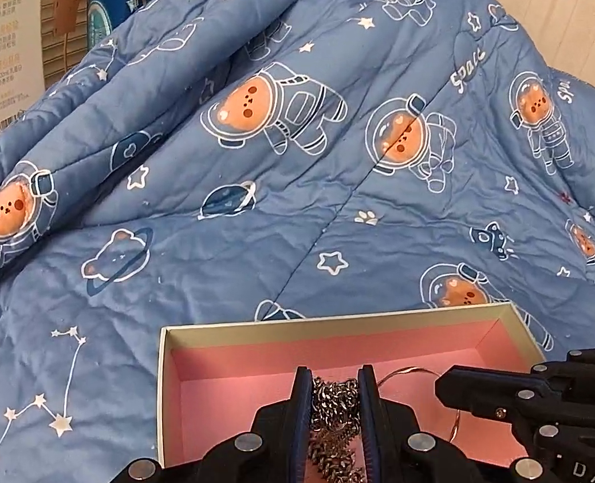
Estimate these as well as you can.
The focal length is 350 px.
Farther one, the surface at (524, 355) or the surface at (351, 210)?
the surface at (351, 210)

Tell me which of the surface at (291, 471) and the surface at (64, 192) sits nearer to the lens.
the surface at (291, 471)

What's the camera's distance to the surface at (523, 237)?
33.2 cm

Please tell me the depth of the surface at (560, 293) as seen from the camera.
27.2 cm

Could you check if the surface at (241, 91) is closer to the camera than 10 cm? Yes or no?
no

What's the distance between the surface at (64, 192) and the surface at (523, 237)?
43.4 cm

